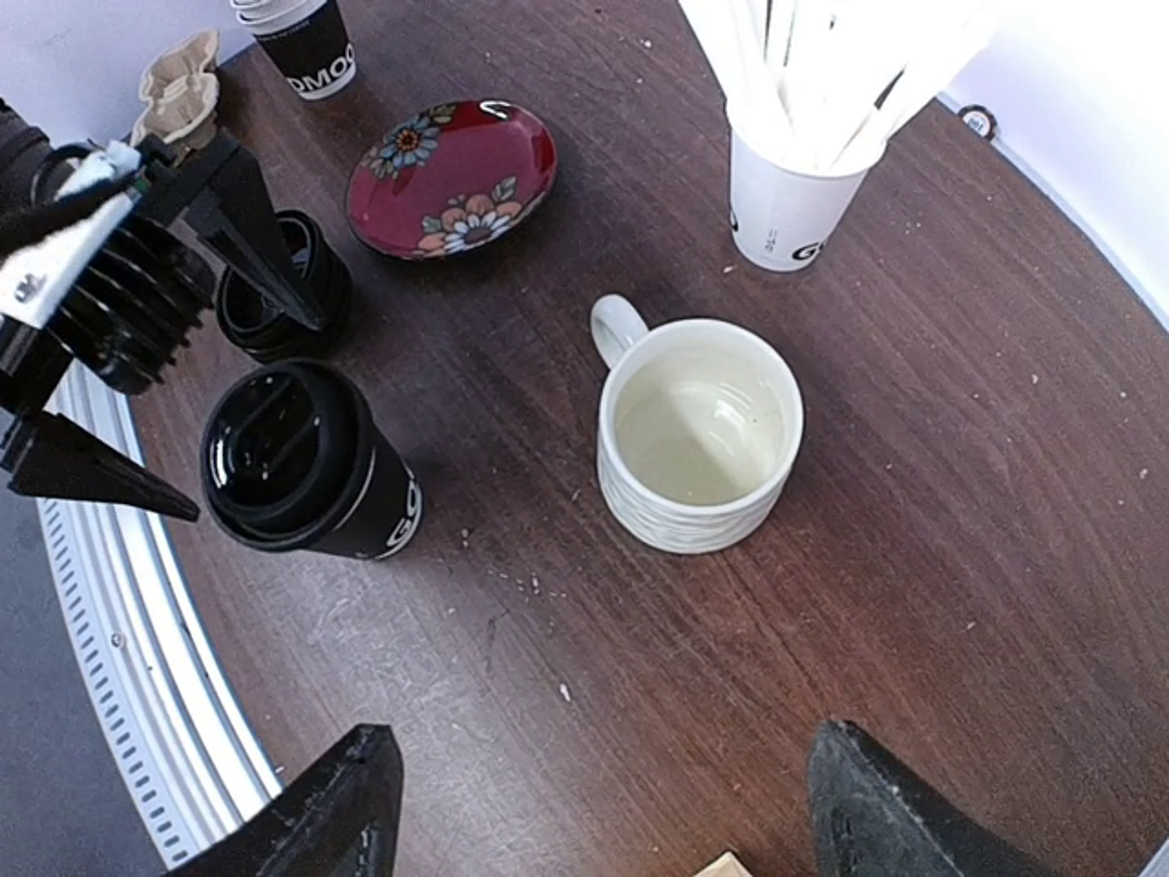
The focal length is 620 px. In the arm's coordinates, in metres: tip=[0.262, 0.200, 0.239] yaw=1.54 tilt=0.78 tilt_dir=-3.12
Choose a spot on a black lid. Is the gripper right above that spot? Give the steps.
Black lid: pixel (282, 430)
Going straight down, the gripper lands at: (628, 694)
Gap right in the image ≈ -0.142 m
Gap up in the image ≈ 0.110 m
Image right, in the arm's axes = (cos(yaw), sin(yaw)) = (cos(1.54), sin(1.54)) = (0.031, 1.000)
Image up, in the arm's axes = (-sin(yaw), cos(yaw)) = (-1.000, 0.031)
Move = gap right × image right + gap up × image up = -0.142 × (0.031, 1.000) + 0.110 × (-1.000, 0.031) = (-0.114, -0.139) m
Target = tip + move = (0.262, 0.200) + (-0.114, -0.139) = (0.148, 0.061) m
Length of the move = √((-0.114)² + (-0.139)²) = 0.180 m
Lined up (within 0.02 m)? 0.180 ≥ 0.02, so no
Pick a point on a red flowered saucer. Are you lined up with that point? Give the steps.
Red flowered saucer: pixel (461, 172)
Going straight down, the gripper lands at: (628, 694)
Gap right in the image ≈ -0.109 m
Gap up in the image ≈ 0.350 m
Image right, in the arm's axes = (cos(yaw), sin(yaw)) = (cos(1.54), sin(1.54)) = (0.031, 1.000)
Image up, in the arm's axes = (-sin(yaw), cos(yaw)) = (-1.000, 0.031)
Move = gap right × image right + gap up × image up = -0.109 × (0.031, 1.000) + 0.350 × (-1.000, 0.031) = (-0.353, -0.098) m
Target = tip + move = (0.262, 0.200) + (-0.353, -0.098) = (-0.091, 0.102) m
Length of the move = √((-0.353)² + (-0.098)²) = 0.366 m
Lined up (within 0.02 m)? 0.366 ≥ 0.02, so no
